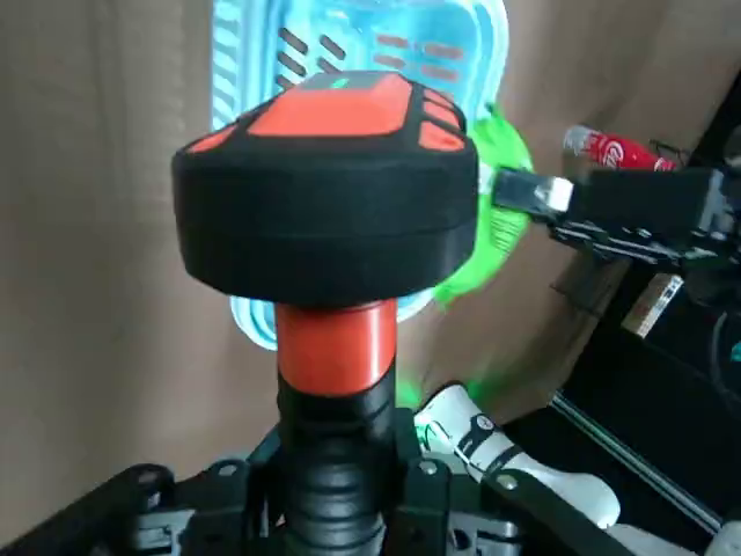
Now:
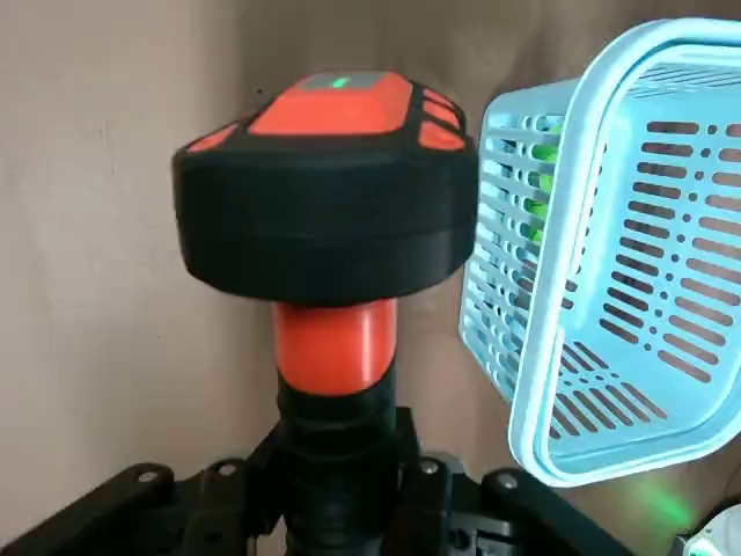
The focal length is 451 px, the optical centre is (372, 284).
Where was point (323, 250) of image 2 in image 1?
moved
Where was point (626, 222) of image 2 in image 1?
hidden
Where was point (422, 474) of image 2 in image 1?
on the gripper
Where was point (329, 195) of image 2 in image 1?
moved
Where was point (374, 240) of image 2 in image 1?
moved
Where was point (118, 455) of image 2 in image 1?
out of view
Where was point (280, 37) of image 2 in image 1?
out of view
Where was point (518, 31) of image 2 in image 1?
out of view
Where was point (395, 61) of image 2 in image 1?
out of view
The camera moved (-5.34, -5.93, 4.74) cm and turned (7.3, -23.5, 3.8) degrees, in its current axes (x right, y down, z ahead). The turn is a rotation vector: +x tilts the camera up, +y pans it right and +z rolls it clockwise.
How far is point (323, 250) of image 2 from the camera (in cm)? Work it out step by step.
In image 1: it moved, so can't triangulate
Depth by eye ≈ 8.1 cm
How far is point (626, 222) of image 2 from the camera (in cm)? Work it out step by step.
In image 1: hidden, so can't triangulate
Depth by eye ≈ 46.8 cm
